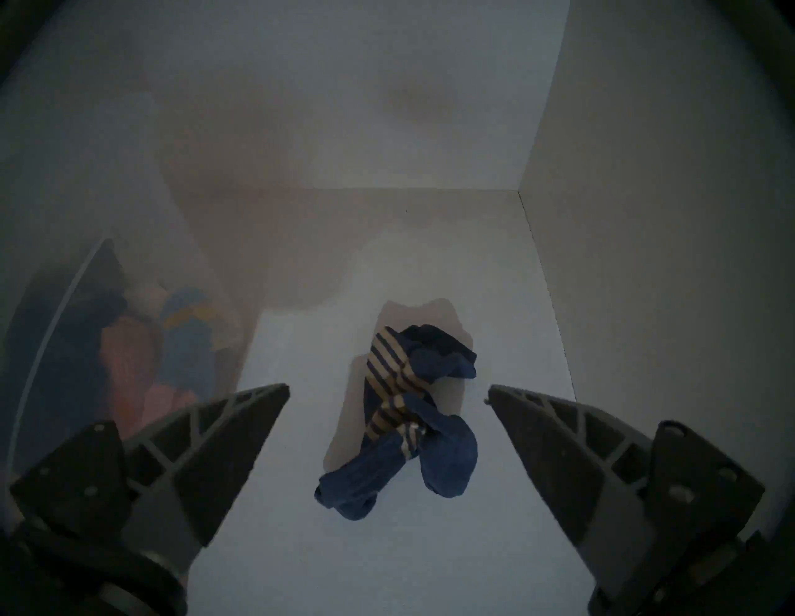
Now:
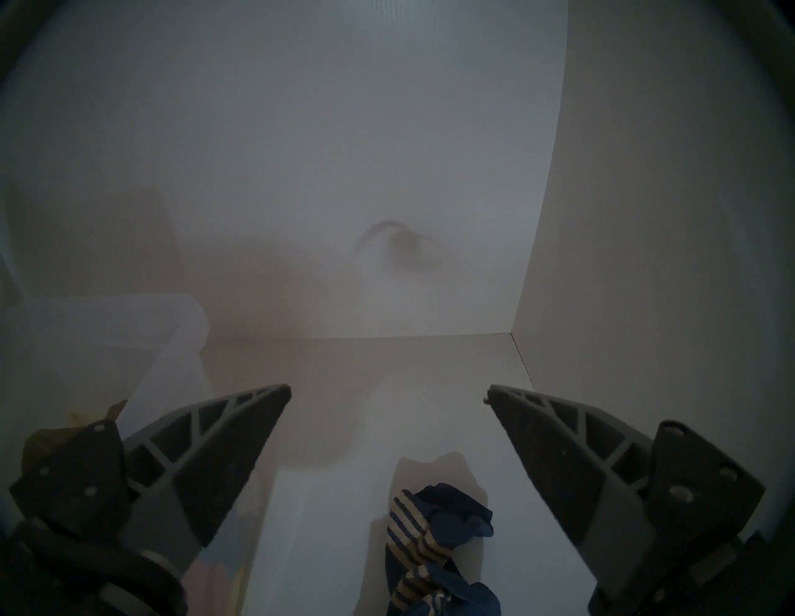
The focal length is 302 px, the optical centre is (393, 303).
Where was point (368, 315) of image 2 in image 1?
[360, 161]
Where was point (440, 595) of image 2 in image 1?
[414, 427]
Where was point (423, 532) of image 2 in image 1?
[402, 365]
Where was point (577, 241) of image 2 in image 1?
[597, 65]
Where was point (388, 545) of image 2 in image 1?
[367, 378]
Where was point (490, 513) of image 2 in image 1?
[474, 356]
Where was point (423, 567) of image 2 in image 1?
[399, 397]
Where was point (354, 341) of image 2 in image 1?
[345, 192]
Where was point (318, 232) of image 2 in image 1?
[300, 53]
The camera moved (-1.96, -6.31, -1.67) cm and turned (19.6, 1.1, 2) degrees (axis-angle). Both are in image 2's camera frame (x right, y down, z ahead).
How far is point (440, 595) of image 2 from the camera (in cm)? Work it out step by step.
In image 1: (414, 427)
Lens distortion: too large to triangulate
Estimated depth ≈ 18.9 cm
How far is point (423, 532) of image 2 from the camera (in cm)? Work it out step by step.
In image 1: (402, 365)
Lens distortion: too large to triangulate
Estimated depth ≈ 24.1 cm
